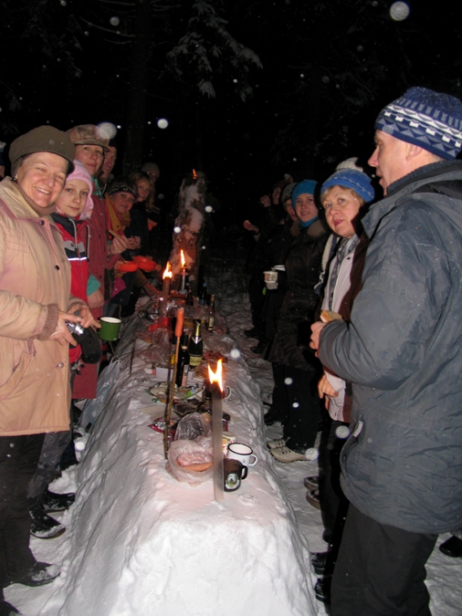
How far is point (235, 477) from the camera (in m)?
2.141
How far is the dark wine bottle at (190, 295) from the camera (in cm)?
496.9
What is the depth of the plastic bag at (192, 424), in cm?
248.8
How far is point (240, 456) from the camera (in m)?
2.383
